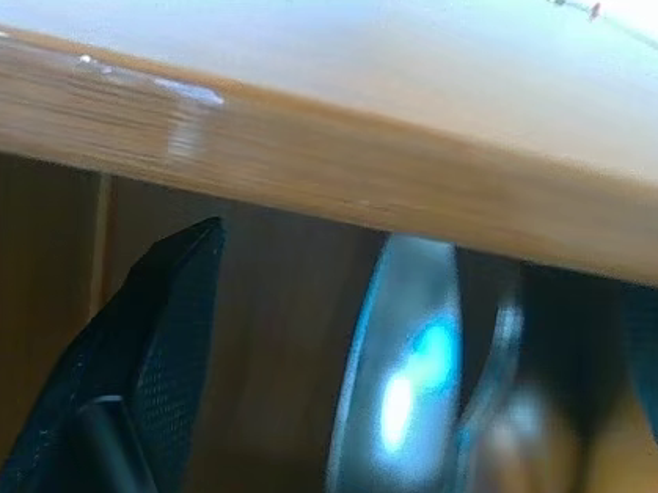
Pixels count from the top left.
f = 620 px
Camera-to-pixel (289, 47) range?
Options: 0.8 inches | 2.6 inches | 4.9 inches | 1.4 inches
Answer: 2.6 inches
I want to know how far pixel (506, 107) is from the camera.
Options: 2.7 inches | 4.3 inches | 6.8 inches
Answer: 2.7 inches
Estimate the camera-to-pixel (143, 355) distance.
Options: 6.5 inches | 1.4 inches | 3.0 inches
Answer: 3.0 inches
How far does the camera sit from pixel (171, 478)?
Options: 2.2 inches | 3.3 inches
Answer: 3.3 inches
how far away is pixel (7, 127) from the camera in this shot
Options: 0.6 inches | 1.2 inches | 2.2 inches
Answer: 2.2 inches
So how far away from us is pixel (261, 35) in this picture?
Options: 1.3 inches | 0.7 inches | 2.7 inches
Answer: 2.7 inches
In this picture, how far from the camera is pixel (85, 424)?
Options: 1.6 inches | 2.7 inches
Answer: 2.7 inches
